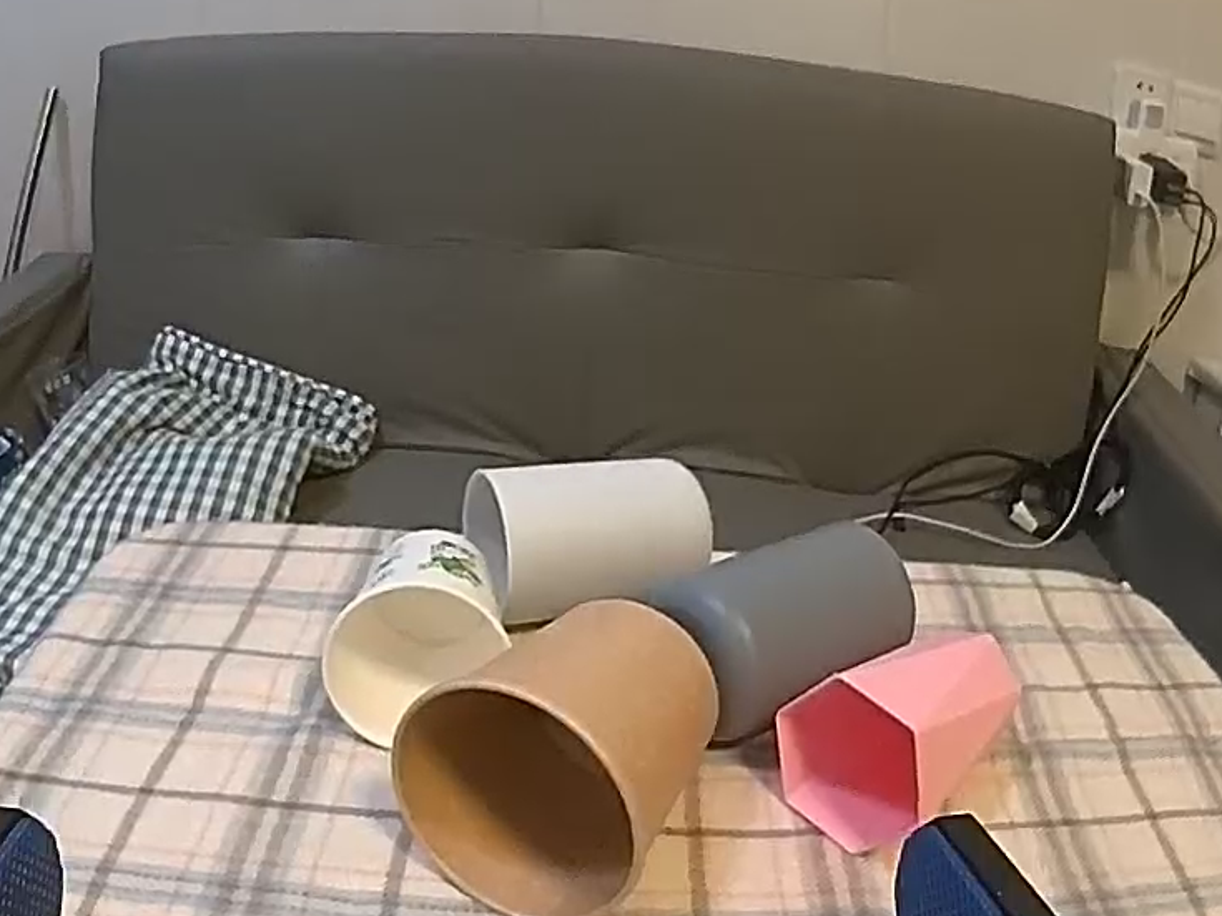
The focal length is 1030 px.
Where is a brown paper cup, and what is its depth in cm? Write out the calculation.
Position in the image: (534, 775)
Edges: (428, 851), (714, 686)
Span in pixels = √((714 − 428)² + (851 − 686)²) = 330 px
True span ≈ 11.6 cm
Distance from the camera = focal length × true span / span in pixels = 1030 × 11.6 / 330 = 36.2 cm
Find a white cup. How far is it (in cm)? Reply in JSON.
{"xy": [424, 619], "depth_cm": 37.9}
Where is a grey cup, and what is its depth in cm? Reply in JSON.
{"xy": [775, 619], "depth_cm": 38.5}
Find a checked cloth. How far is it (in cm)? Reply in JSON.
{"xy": [202, 431], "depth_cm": 100.2}
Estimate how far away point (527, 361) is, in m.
1.096
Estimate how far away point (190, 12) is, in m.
1.101
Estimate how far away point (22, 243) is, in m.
1.241
